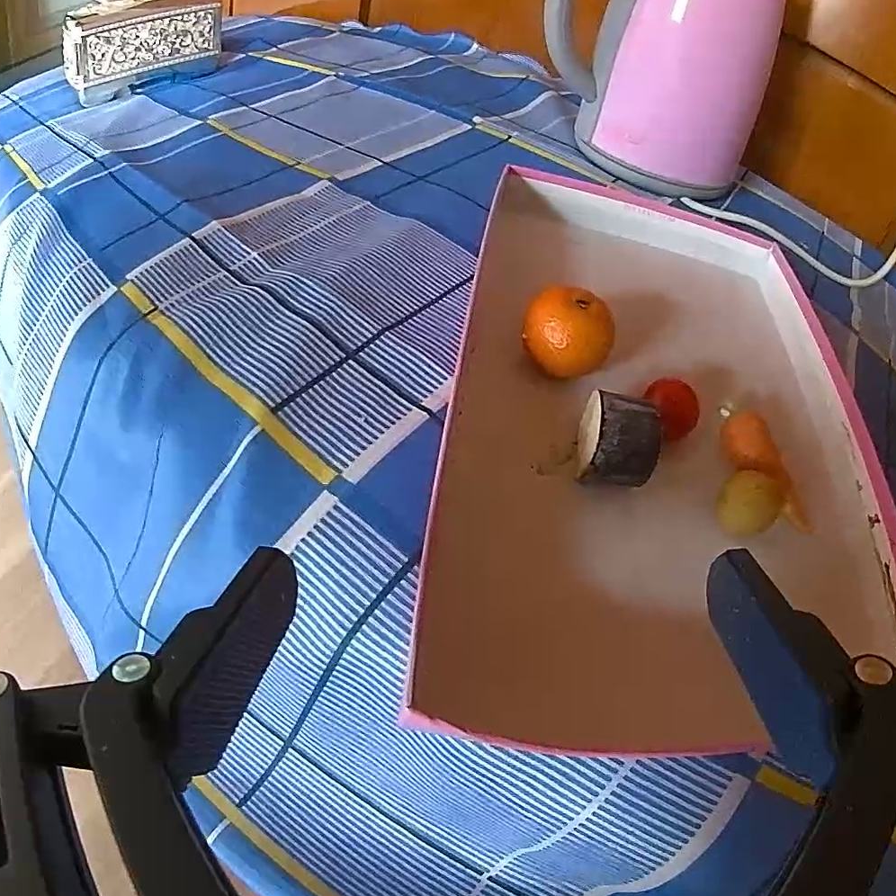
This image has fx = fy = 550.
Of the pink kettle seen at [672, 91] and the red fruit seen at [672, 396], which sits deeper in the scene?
Looks like the pink kettle.
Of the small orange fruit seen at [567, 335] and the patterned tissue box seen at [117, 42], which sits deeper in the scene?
Looks like the patterned tissue box.
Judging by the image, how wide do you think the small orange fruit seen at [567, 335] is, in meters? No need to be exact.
0.04 meters wide.
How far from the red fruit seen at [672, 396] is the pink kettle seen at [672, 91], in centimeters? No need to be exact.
Looks like 27 centimeters.
